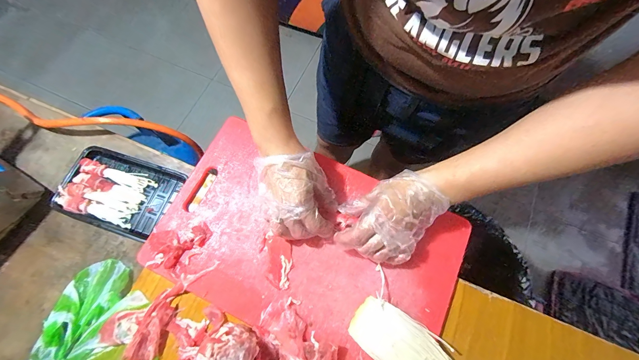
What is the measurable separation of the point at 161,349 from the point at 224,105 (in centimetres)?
112.8

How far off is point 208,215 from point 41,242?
0.318m

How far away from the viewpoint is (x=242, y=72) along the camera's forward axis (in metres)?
0.328

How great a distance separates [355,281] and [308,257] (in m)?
0.077

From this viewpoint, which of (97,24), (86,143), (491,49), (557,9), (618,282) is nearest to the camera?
(557,9)

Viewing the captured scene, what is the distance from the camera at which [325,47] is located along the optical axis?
1.689 feet

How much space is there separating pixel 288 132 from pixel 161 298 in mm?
295

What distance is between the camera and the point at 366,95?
50.9 cm

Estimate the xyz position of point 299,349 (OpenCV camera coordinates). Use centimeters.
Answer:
(-2.6, 22.0, 37.2)

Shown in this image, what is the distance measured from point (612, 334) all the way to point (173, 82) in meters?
2.030

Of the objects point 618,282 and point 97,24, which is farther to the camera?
point 97,24

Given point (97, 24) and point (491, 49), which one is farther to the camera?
point (97, 24)

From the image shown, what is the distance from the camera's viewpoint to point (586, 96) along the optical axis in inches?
10.37

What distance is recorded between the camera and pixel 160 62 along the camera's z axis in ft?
4.674

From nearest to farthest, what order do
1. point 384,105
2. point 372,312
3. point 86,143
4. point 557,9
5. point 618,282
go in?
point 557,9, point 372,312, point 384,105, point 86,143, point 618,282

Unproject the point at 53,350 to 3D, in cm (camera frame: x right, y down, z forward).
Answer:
(-39.5, 25.4, 42.7)

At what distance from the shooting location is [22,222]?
0.507 m

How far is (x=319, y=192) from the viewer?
0.401 m

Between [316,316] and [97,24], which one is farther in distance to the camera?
[97,24]

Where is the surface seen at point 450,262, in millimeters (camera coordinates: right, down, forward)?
(195, 122, 426)

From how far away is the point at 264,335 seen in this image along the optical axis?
1.245 feet

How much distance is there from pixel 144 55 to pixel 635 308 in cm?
236.1

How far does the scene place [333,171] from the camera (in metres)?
0.469
